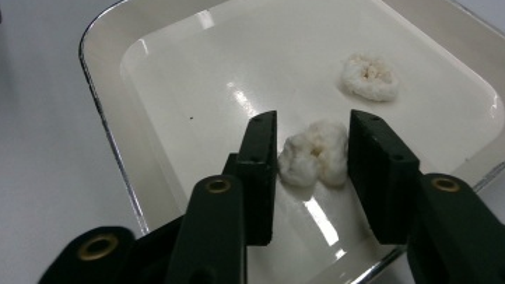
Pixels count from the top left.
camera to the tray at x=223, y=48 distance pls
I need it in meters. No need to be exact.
~0.15 m
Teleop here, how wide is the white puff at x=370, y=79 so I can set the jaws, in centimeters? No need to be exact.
~2 cm
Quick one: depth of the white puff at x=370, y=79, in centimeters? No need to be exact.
~12 cm
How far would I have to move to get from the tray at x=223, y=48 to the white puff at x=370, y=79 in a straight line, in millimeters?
~70 mm
